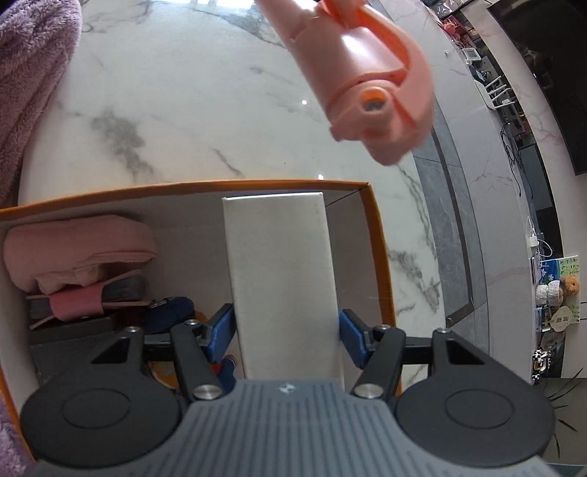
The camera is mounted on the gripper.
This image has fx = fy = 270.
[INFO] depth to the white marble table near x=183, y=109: 27.3 cm.
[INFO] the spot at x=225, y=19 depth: 31.9 cm.
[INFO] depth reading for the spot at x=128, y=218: 18.1 cm.
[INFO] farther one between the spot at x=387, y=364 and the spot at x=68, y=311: The spot at x=68, y=311.
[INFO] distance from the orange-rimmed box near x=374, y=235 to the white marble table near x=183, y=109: 24.9 cm.
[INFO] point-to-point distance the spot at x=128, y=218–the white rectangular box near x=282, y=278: 13.5 cm.
